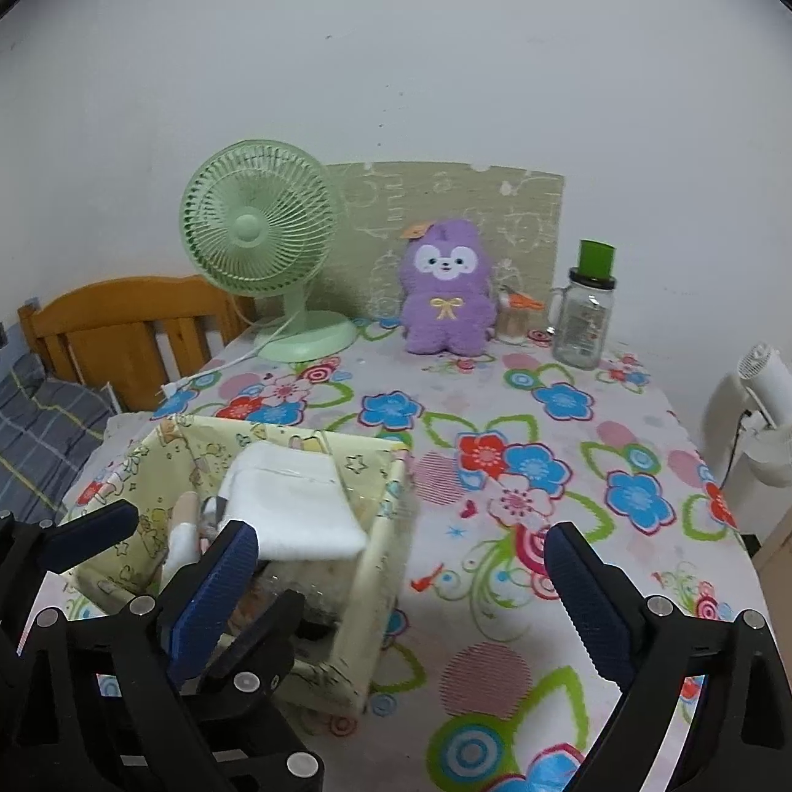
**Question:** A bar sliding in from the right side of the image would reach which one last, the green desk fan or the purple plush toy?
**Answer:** the green desk fan

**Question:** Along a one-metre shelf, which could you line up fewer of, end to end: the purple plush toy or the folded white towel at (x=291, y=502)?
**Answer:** the purple plush toy

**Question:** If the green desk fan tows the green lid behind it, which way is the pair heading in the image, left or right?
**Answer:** left

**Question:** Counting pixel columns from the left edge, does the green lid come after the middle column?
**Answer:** yes

